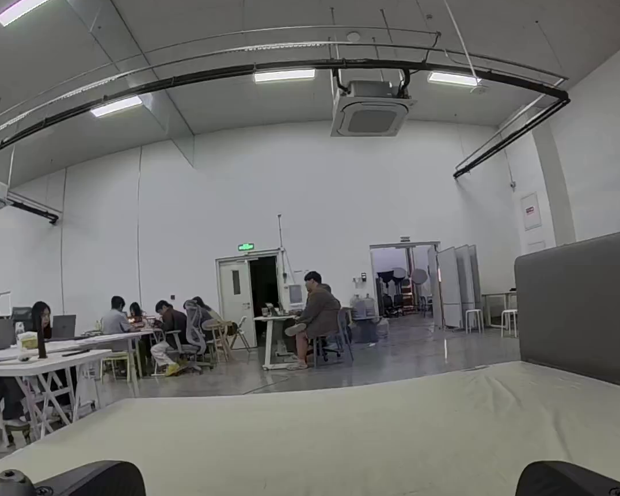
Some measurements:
From the lens, the point at (187,82) is about 11.9 feet away.
Of the point at (480,40) and the point at (128,264), the one nearer the lens is the point at (480,40).
The extra depth of the point at (171,286) over the point at (497,410) is 20.7 feet.
From the lens, the point at (263,247) is about 24.0 feet away.
The picture puts the point at (581,112) at a depth of 18.0 feet.
The distance of the point at (171,286) from the point at (263,247) is about 7.5 feet.
